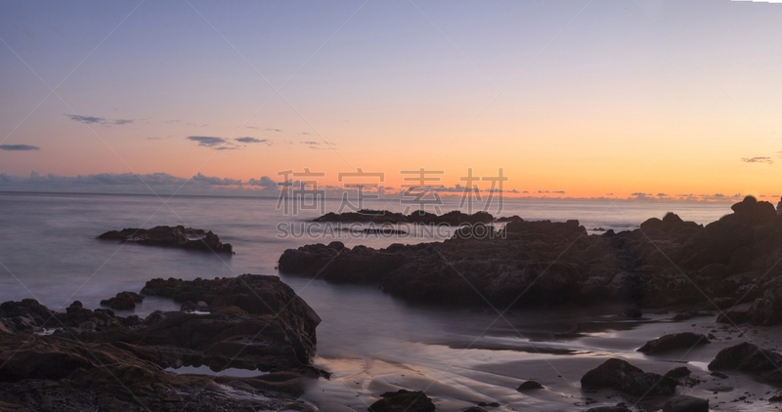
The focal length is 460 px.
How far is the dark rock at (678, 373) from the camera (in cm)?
700.4
